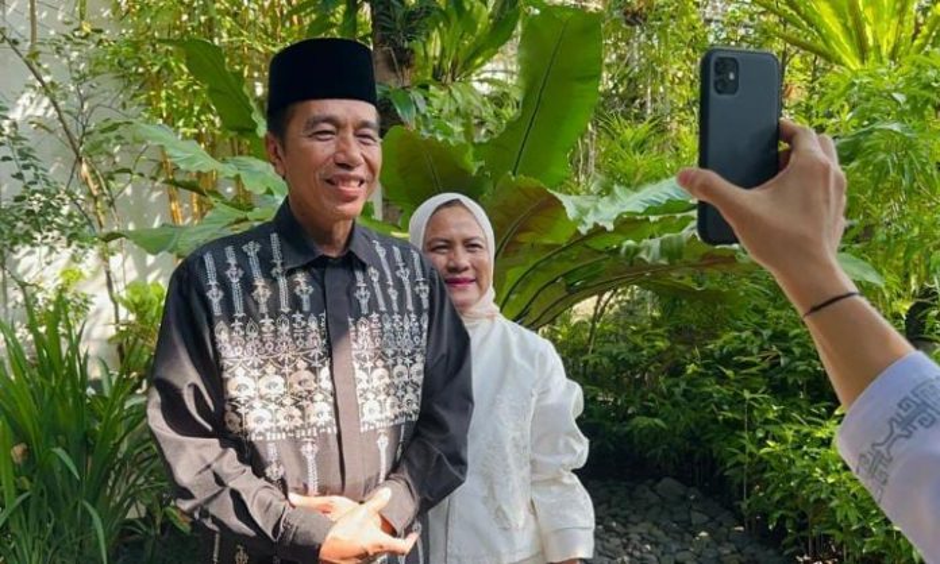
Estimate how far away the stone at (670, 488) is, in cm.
406.6
